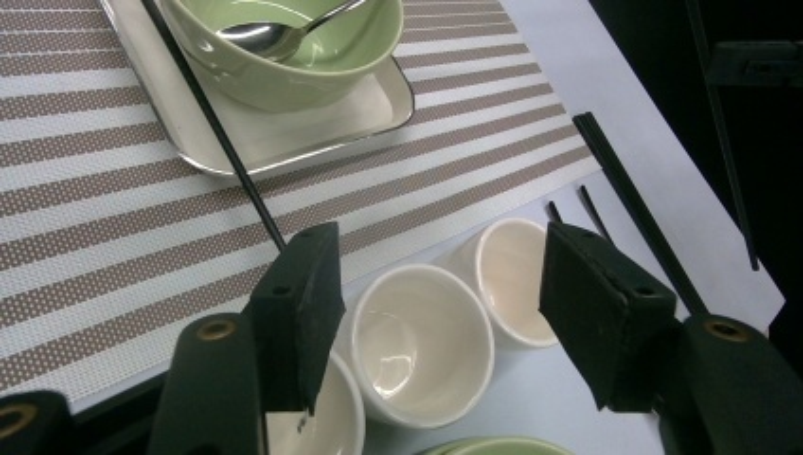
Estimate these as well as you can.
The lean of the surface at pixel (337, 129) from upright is 89 deg.
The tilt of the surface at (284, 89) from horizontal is 76 deg.
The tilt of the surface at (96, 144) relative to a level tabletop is 2 deg.
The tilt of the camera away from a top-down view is 33 deg.
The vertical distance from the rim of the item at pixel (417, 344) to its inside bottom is 0.06 m.
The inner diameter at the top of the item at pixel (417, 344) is 0.06 m.
